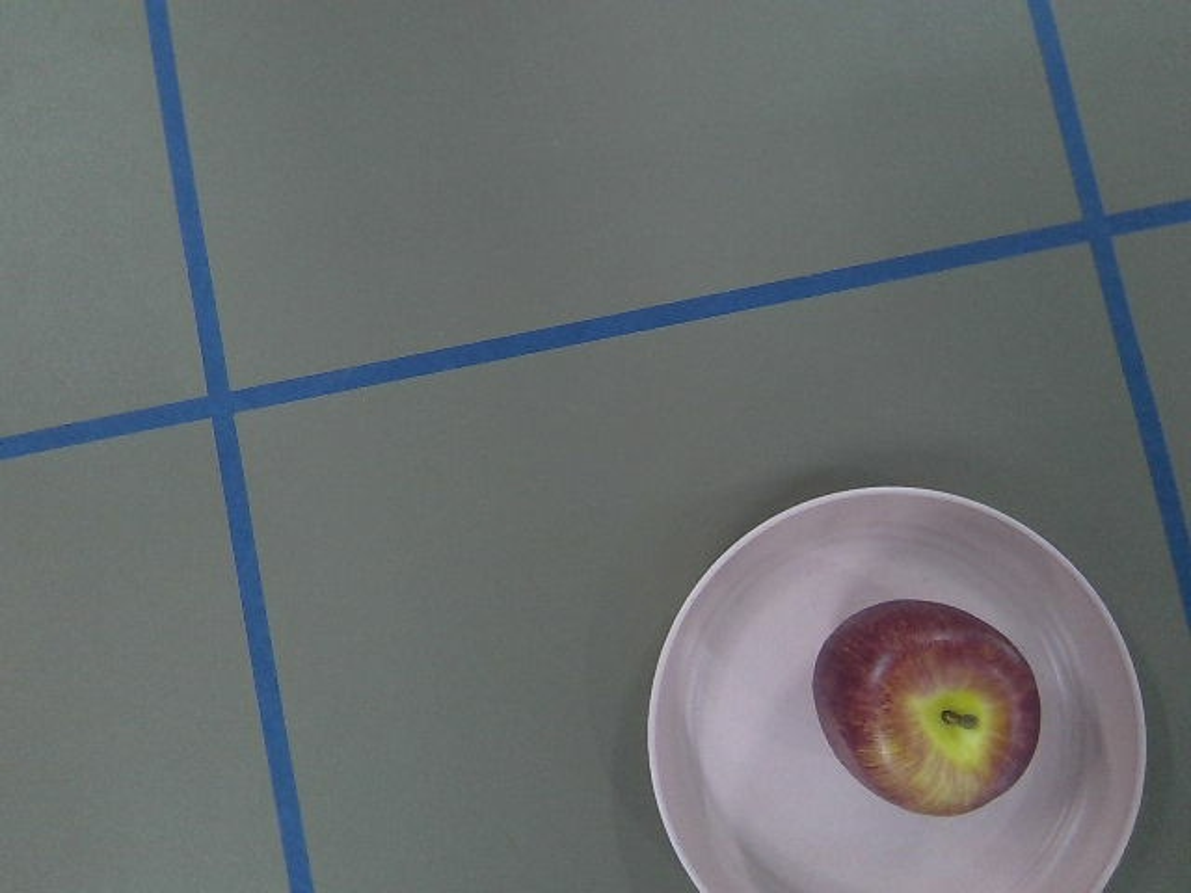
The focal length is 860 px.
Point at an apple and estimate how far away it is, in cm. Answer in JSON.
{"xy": [927, 707], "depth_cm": 30.2}
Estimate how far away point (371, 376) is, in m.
0.390
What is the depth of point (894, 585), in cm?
37.3
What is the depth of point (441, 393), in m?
0.389
